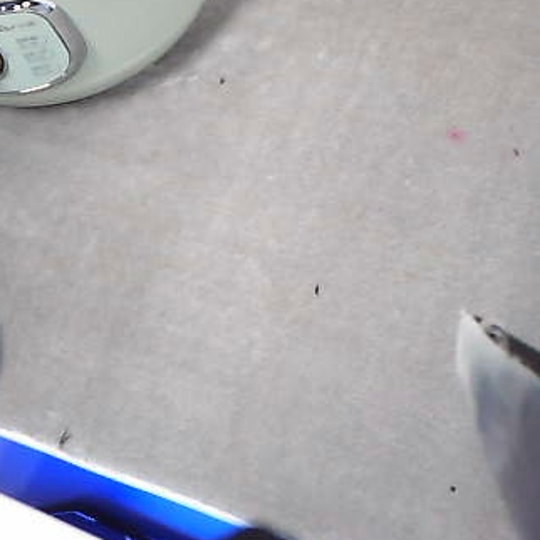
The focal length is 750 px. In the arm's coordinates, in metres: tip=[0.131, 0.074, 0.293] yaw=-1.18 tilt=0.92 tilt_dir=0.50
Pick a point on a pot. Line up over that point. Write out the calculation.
Pot: at (42, 12)
Spot straight below the gripper: (312, 531)
Offset right in the picture ≈ -0.135 m
Offset up in the picture ≈ 0.252 m
Picture right, in the arm's axes = (cos(yaw), sin(yaw)) = (cos(-1.18), sin(-1.18)) = (0.381, -0.925)
Picture up, in the arm's axes = (-sin(yaw), cos(yaw)) = (0.925, 0.381)
Move = offset right × picture right + offset up × picture up = -0.135 × (0.381, -0.925) + 0.252 × (0.925, 0.381) = (0.182, 0.221) m
Target = tip + move = (0.131, 0.074) + (0.182, 0.221) = (0.313, 0.295) m
Distance to move = √(0.182² + 0.221²) = 0.286 m
Lined up before moving (within 0.02 m)? 0.286 ≥ 0.02, so no
